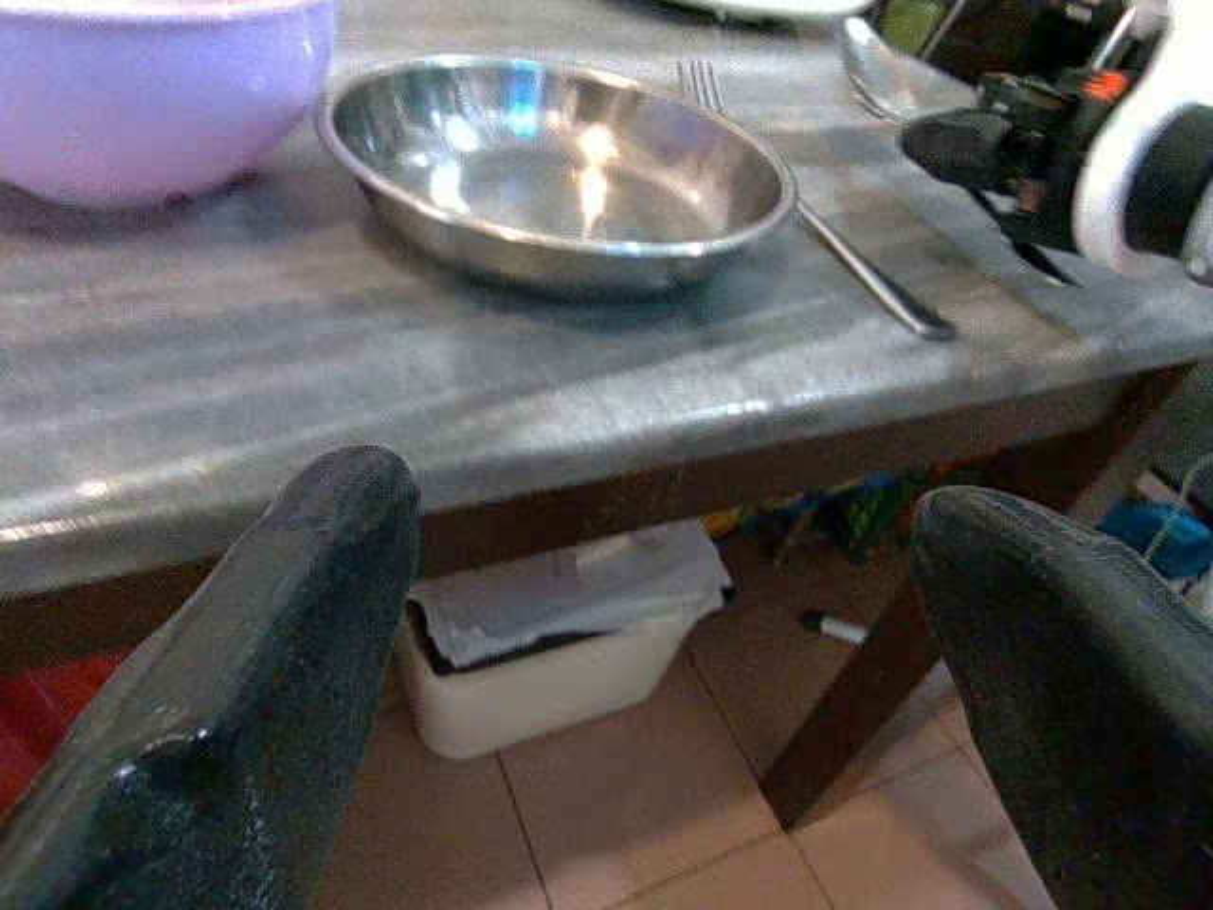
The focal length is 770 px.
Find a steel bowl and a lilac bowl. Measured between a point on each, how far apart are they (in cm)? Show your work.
Steel bowl: pixel (541, 175), depth ~ 29.1 cm
Lilac bowl: pixel (137, 103), depth ~ 19.0 cm
Gap across the image ~ 9.3 cm
Depth gap = 29.1 - 19.0 = 10.1 cm
Distance = sqrt(gap across the image**2 + depth gap**2) = sqrt(9.3**2 + 10.1**2) = 13.7 cm
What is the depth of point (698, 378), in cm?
23.1
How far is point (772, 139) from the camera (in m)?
0.39
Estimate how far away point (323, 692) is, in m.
0.07
